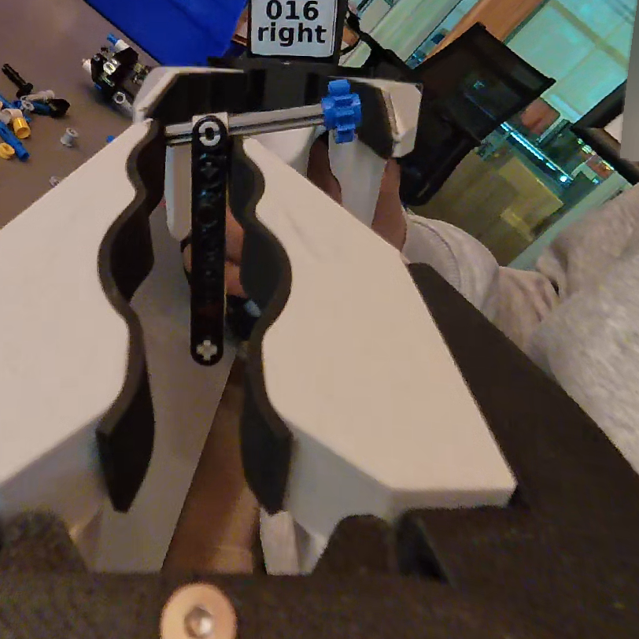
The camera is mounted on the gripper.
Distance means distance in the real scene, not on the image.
How far do you reckon point <633, 482> is from point <238, 74>?
7.2 in

What's the distance from my viewpoint to point <552, 172>?
199.6 in

What is the depth value of point <570, 250>?
15.1 in

Let me know the depth of point <369, 446>.
2.9 in

